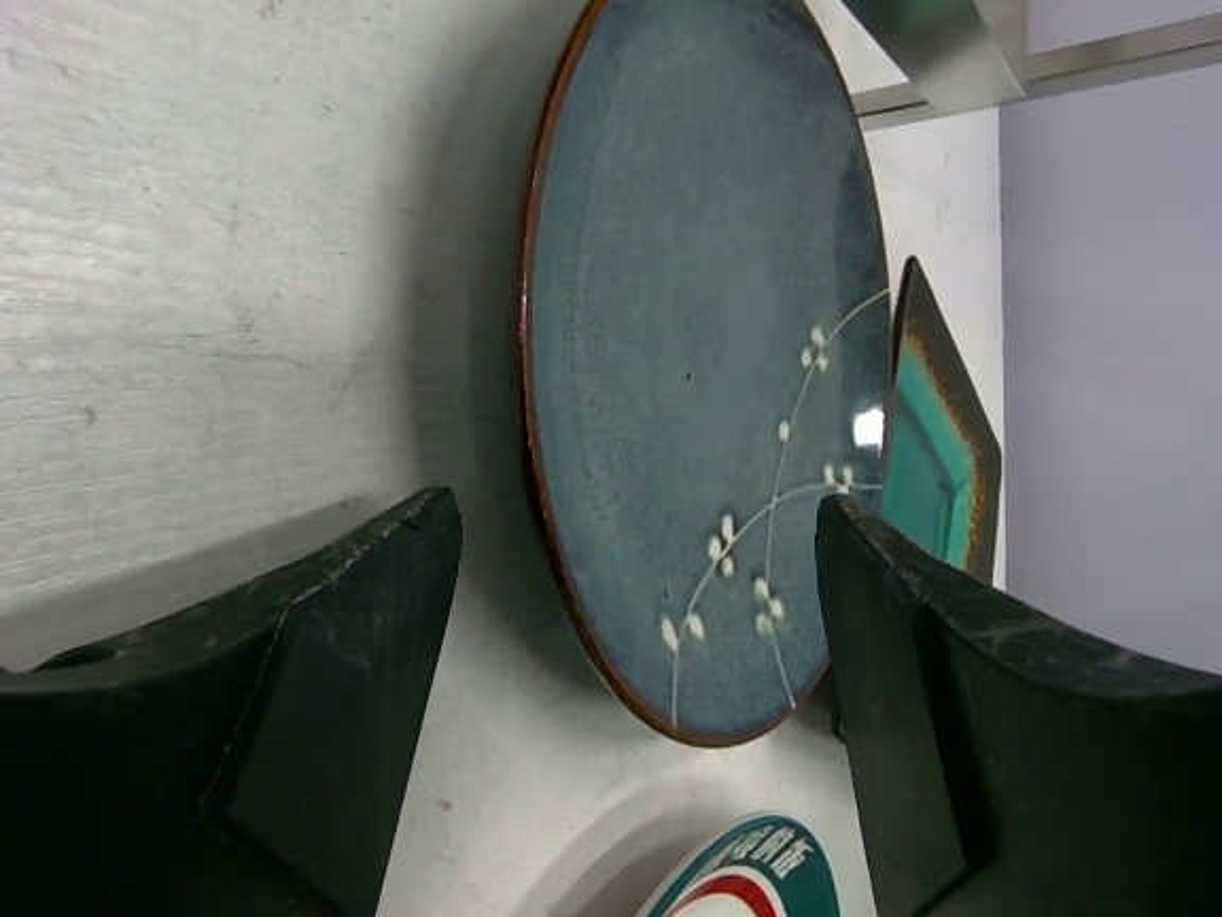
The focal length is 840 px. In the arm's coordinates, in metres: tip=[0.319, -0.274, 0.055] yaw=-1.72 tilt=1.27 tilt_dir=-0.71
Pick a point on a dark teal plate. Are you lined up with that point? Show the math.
Dark teal plate: pixel (709, 317)
Going straight down, the gripper lands at: (559, 507)
Gap right in the picture ≈ 0.084 m
Gap up in the picture ≈ 0.050 m
Picture right, in the arm's axes = (cos(yaw), sin(yaw)) = (cos(-1.72), sin(-1.72)) = (-0.149, -0.989)
Picture up, in the arm's axes = (-sin(yaw), cos(yaw)) = (0.989, -0.149)
Move = gap right * picture right + gap up * picture up = 0.084 * (-0.149, -0.989) + 0.050 * (0.989, -0.149) = (0.037, -0.091) m
Goal = tip + move = (0.319, -0.274) + (0.037, -0.091) = (0.356, -0.365) m
Distance to move = sqrt(0.037^2 + (-0.091)^2) = 0.098 m
Lined up (within 0.02 m)? 0.098 >= 0.02, so no
